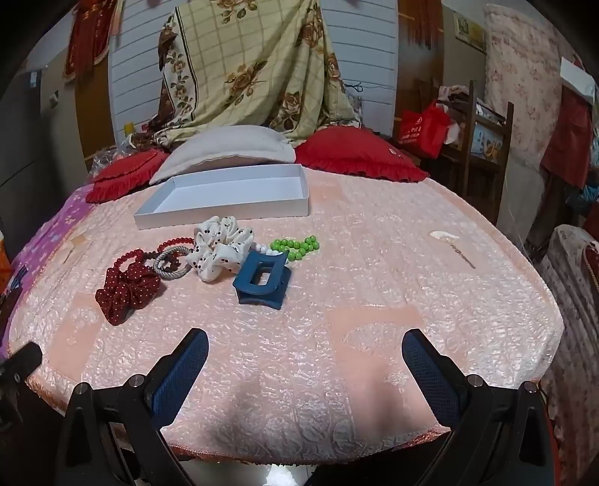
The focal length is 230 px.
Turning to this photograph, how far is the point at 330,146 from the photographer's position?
593 mm

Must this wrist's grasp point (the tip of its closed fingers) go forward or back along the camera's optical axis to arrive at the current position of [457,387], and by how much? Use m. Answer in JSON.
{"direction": "back", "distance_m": 0.072}

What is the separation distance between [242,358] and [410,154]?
1.273 meters

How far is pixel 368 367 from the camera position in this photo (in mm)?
183

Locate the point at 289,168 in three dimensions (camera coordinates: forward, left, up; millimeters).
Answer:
(520, 29, 233)

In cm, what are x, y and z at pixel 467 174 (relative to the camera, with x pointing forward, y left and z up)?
(86.2, -81.8, 45.4)

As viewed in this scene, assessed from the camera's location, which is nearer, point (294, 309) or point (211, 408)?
point (211, 408)

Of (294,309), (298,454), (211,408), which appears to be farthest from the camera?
(294,309)

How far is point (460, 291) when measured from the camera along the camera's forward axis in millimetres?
249

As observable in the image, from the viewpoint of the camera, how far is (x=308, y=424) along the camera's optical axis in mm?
147

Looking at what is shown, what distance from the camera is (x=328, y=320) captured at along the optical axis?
225 mm

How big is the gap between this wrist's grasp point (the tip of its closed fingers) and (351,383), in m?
0.086

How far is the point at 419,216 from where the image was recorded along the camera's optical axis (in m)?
0.399

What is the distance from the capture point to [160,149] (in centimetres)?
83.3

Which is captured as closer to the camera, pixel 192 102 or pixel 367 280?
pixel 367 280

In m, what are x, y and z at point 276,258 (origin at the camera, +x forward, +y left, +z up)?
(0.261, 0.028, 0.008)

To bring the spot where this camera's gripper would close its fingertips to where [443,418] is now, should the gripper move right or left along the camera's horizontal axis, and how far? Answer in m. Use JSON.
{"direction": "right", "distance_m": 0.050}

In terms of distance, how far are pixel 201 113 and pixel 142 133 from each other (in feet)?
1.154

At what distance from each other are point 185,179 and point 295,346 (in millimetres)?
514

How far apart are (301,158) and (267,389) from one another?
614mm

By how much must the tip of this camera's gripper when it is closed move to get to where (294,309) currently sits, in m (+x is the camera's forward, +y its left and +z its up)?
(0.105, 0.009, -0.009)

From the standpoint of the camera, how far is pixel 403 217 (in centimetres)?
39.0

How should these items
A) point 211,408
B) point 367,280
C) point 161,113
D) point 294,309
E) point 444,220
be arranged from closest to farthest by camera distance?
point 211,408
point 294,309
point 367,280
point 444,220
point 161,113

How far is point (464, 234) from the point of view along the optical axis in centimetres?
35.7

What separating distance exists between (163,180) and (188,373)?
2.155 ft

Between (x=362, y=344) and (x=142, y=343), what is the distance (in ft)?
0.741
